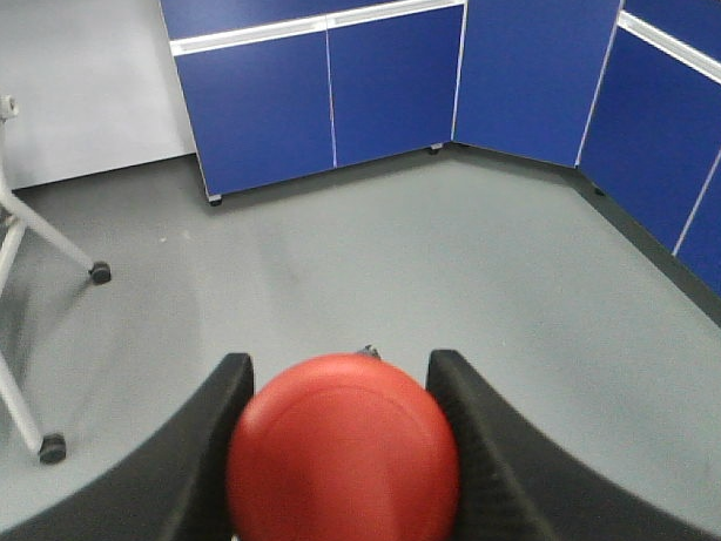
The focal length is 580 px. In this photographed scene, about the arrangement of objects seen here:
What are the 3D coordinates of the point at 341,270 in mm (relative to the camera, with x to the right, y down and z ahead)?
(-52, 0, 1554)

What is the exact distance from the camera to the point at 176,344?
4.554 ft

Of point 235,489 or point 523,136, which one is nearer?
point 235,489

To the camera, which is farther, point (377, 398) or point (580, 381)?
point (580, 381)

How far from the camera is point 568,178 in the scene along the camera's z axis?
1808 millimetres

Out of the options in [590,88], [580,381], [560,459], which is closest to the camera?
[560,459]

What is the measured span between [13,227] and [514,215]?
127.2 cm

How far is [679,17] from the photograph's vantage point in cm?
126.0

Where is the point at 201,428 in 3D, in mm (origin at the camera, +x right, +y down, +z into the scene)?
(-24, 23, 86)

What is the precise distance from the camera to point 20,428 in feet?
3.672

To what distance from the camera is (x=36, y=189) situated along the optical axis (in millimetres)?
1894

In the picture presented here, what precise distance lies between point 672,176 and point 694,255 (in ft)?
0.638

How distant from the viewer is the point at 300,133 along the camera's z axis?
1.653 m

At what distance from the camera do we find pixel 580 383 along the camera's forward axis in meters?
1.287

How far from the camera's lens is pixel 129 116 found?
1.793m

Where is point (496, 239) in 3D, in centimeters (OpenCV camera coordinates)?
(37.6, -8.5, 161.9)

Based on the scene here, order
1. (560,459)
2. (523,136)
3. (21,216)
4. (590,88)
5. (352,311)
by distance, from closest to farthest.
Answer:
(560,459), (21,216), (352,311), (590,88), (523,136)

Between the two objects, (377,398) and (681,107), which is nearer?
(377,398)

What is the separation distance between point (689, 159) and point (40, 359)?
157.8 cm

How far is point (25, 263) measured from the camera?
1.626 metres

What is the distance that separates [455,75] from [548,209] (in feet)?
1.576

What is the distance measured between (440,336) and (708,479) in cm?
57.7

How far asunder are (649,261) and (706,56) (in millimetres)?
522
